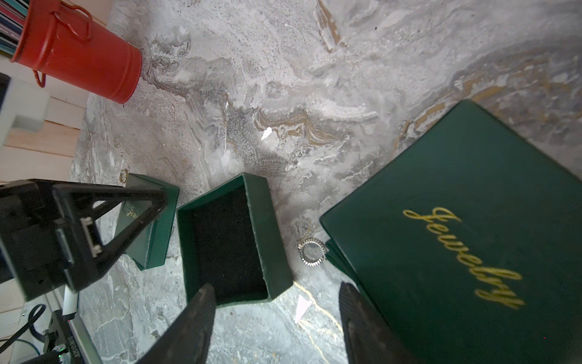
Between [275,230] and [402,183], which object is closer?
[402,183]

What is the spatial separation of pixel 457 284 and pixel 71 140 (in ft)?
2.236

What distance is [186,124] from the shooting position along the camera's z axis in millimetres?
243

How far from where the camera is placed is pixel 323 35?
0.541ft

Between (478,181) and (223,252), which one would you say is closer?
(478,181)

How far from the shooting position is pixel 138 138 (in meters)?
0.297

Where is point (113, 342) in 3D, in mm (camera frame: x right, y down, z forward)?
(-217, 200, 267)

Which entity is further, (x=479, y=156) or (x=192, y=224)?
(x=192, y=224)

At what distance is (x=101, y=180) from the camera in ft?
1.135

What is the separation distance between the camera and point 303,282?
0.149 meters

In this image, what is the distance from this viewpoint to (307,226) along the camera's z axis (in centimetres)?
15.3

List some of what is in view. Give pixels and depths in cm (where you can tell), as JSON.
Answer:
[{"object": "silver ring", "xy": [312, 252]}, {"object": "white scrap", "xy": [302, 310], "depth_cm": 14.7}]

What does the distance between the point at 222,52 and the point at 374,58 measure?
0.163 metres

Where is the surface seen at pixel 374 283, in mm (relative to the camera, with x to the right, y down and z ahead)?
(45, 46, 96)

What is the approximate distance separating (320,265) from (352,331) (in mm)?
63

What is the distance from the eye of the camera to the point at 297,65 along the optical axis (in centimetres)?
17.5

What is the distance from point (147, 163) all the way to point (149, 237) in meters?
0.107

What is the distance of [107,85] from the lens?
30.0 centimetres
